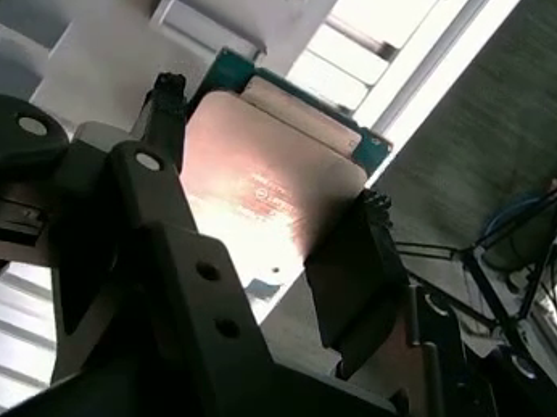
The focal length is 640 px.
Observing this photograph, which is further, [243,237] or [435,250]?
[435,250]

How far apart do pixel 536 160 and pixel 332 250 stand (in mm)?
1347

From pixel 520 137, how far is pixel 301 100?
4.325 feet

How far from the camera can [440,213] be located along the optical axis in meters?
1.44

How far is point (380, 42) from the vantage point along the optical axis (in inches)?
13.36

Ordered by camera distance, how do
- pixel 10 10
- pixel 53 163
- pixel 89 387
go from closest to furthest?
pixel 89 387 → pixel 53 163 → pixel 10 10

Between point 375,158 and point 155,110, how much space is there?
0.163ft

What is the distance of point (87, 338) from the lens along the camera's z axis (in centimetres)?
9.4

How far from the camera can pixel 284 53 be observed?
328mm

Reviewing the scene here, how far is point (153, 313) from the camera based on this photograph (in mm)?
81

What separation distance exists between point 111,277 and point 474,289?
53.01 inches

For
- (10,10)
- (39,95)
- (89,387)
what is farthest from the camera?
(39,95)

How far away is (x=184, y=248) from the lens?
0.09 m

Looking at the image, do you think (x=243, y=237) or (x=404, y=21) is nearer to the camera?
(x=243, y=237)

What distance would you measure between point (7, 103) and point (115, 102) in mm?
236

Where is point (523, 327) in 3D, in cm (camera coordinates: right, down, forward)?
(42.2, 20.7, 114.9)

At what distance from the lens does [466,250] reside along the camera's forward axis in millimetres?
1350

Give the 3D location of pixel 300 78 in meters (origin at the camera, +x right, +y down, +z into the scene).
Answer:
(0.011, -0.069, 0.344)

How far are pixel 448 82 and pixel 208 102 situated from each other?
0.25 m

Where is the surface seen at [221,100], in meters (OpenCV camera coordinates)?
(-0.012, -0.022, 0.132)

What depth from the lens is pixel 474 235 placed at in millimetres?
1483

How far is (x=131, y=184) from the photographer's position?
9.9cm

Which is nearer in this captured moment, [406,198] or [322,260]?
[322,260]
